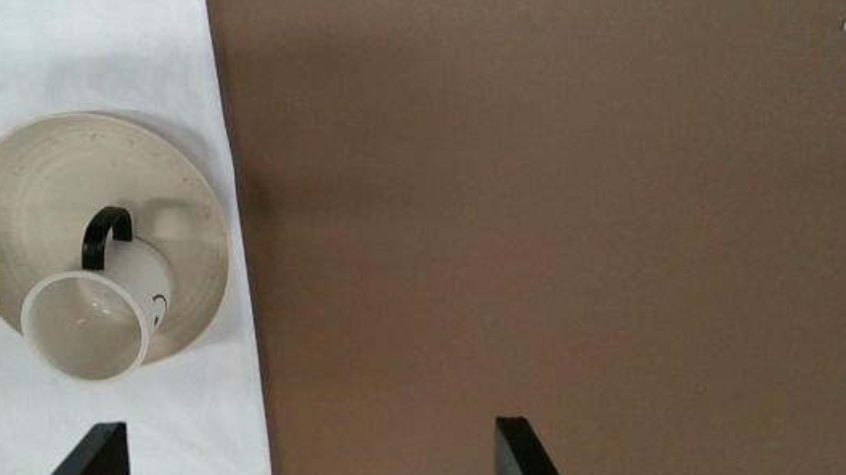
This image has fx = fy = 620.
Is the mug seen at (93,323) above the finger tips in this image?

Yes

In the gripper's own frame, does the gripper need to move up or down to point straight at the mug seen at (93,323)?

Down

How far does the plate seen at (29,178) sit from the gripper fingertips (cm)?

Approximately 44.6 centimeters

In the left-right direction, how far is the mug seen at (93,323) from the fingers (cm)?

Left 21.5 centimeters

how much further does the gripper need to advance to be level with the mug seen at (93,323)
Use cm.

Approximately 37.8 centimeters

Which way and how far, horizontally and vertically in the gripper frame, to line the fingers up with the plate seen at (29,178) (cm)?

Left 25.7 centimeters, up 4.0 centimeters

